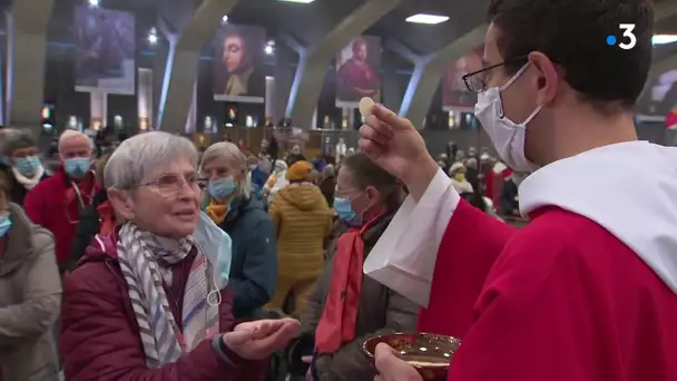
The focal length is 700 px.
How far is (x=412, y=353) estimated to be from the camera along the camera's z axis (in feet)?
4.26

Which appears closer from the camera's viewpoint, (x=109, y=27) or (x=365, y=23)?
(x=109, y=27)

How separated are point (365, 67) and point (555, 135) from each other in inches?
705

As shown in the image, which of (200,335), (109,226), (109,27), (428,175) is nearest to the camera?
(428,175)

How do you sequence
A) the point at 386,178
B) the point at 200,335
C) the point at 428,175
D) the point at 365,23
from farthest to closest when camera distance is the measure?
the point at 365,23, the point at 386,178, the point at 200,335, the point at 428,175

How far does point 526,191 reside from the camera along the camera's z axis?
1066 millimetres

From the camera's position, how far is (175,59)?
17594mm

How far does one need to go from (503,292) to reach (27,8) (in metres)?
14.8

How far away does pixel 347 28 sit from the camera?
17531 mm

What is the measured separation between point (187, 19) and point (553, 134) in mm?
16540

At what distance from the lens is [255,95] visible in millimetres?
17266

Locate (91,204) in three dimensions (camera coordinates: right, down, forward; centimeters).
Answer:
(-159, 9, 451)

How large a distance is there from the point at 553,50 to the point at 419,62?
2110 cm

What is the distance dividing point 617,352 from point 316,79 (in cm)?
1944

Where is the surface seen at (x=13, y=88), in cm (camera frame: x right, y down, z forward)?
(-693, -218, 1494)

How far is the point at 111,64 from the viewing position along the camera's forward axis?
1454 centimetres

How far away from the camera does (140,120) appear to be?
1948 cm

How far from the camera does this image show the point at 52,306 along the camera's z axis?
264 cm

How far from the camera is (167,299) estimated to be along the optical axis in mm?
2037

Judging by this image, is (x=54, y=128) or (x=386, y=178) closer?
(x=386, y=178)

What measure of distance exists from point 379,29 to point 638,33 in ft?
66.5

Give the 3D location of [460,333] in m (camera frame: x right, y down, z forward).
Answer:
(0.29, 0.34, 1.67)
